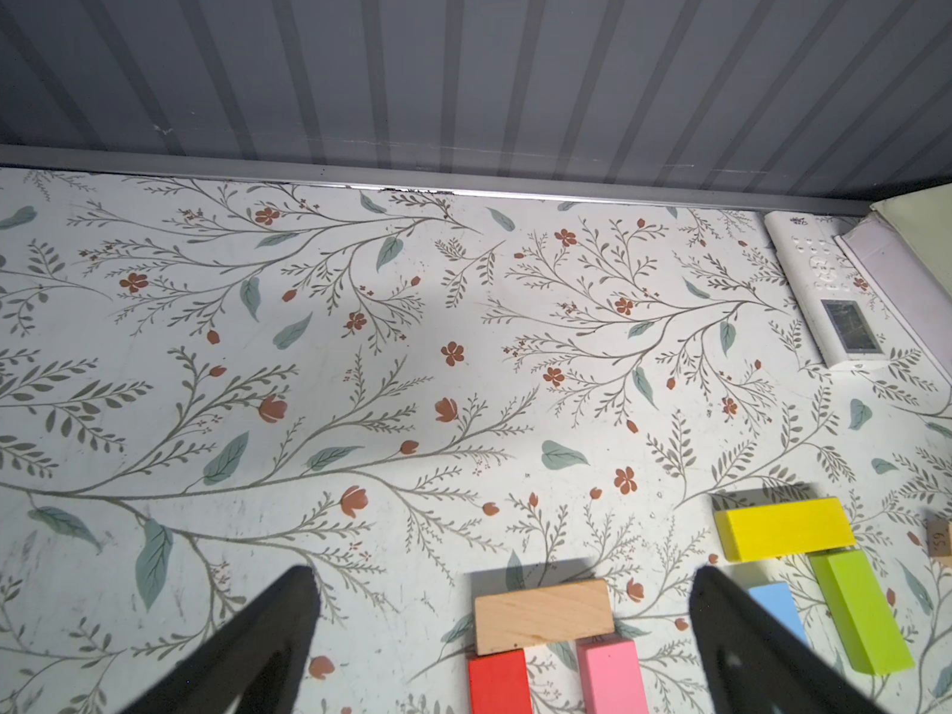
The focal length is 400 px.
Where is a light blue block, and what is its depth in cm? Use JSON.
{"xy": [771, 595], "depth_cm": 24.1}
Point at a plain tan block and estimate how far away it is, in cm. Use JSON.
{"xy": [559, 613], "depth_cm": 21.7}
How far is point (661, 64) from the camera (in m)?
0.33
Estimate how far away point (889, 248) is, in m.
0.38
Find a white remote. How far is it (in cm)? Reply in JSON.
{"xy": [831, 301], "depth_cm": 35.3}
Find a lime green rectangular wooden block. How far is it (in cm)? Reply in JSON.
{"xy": [875, 646], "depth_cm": 24.0}
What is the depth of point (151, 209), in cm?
29.2
